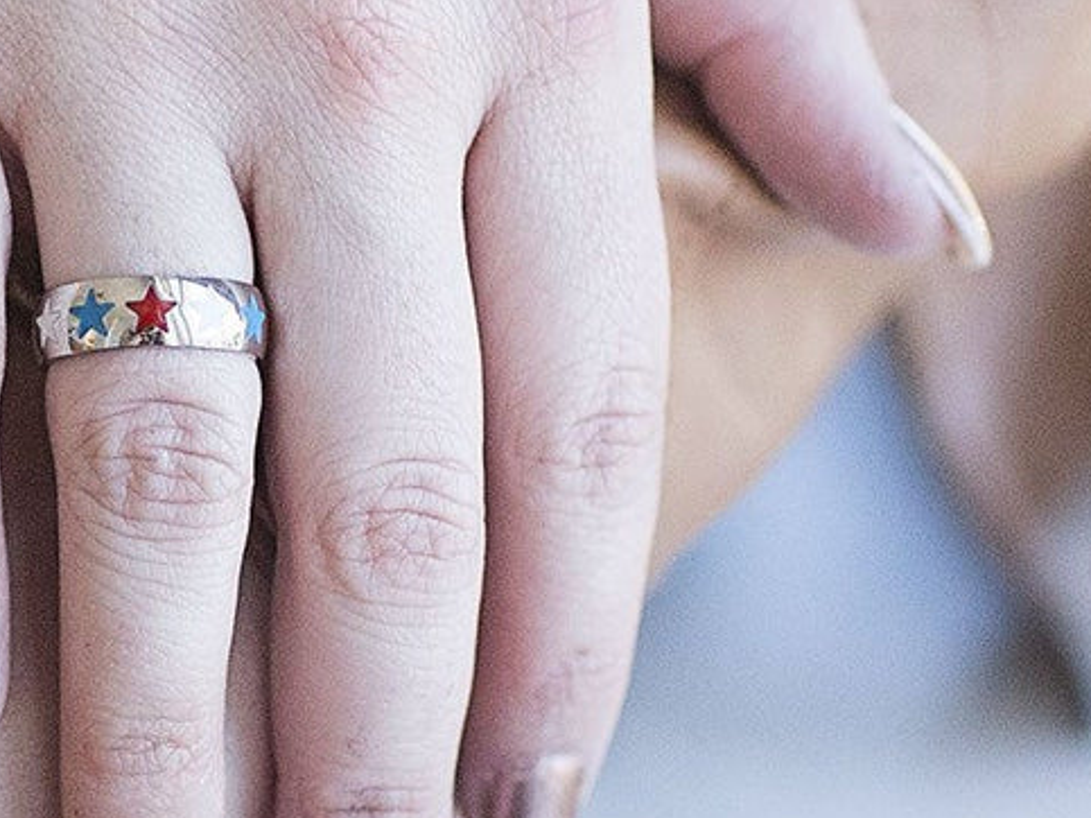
- Pixel column 714, row 439 or the silver ring, farther from camera?
- pixel column 714, row 439
- Pixel column 389, row 209 or pixel column 1069, row 717, farther from camera?
- pixel column 1069, row 717
- Could you work out the distance between the silver ring seen at column 150, row 315 and pixel column 414, row 355?
- 0.024 meters
- If I'm looking through this camera, how far away is pixel column 414, row 355?
- 0.319 meters
- What is the direct line distance between pixel column 1069, row 717 and pixel column 389, row 209?
- 0.149 meters
